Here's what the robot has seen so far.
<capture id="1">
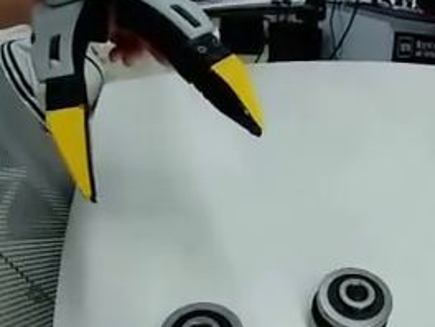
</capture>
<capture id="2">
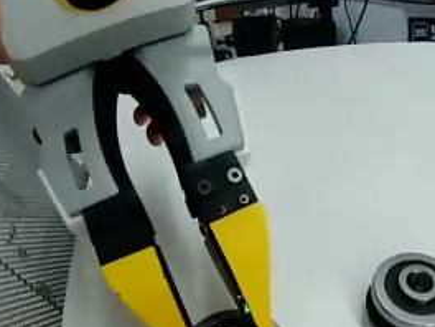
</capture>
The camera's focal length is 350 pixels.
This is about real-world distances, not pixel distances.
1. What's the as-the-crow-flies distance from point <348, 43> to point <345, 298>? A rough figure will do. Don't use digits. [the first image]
Two hundred forty-two centimetres
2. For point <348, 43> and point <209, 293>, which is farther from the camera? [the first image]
Point <348, 43>
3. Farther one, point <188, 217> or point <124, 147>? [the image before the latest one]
Point <124, 147>
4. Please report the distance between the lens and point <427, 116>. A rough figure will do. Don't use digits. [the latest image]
Thirty-one centimetres
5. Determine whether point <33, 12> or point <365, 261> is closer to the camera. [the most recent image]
Point <33, 12>
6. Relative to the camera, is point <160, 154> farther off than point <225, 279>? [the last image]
Yes
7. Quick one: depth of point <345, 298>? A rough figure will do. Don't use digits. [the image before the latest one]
Sixteen centimetres
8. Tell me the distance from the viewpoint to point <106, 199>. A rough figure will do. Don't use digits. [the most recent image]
Twelve centimetres
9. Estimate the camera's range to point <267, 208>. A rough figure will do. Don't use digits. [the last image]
Twenty-two centimetres
